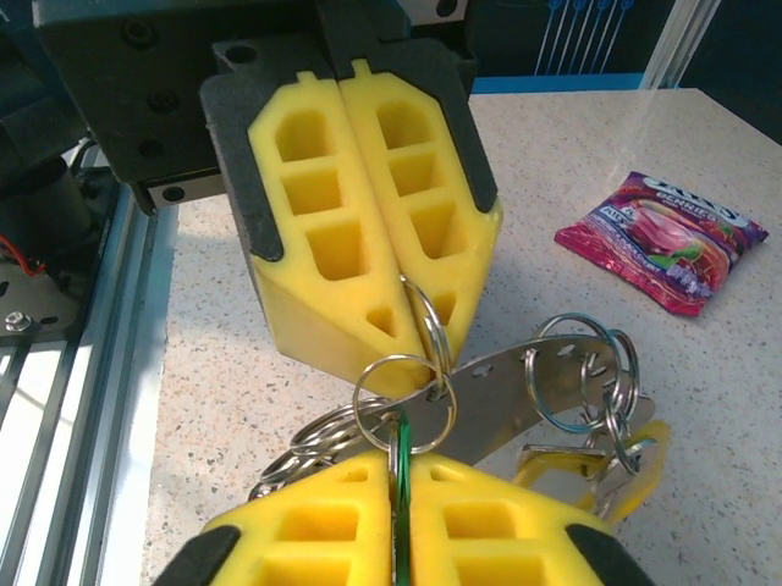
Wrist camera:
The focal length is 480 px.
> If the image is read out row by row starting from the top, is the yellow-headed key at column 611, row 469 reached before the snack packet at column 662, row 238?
No.
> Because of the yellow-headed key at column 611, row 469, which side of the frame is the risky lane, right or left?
Right.
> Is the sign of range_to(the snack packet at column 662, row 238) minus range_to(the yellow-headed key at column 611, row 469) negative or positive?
Positive.
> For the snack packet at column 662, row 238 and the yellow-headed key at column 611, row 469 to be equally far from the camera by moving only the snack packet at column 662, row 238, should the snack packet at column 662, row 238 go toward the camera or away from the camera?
Toward the camera.
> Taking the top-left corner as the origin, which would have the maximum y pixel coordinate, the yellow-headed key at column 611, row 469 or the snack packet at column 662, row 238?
The yellow-headed key.
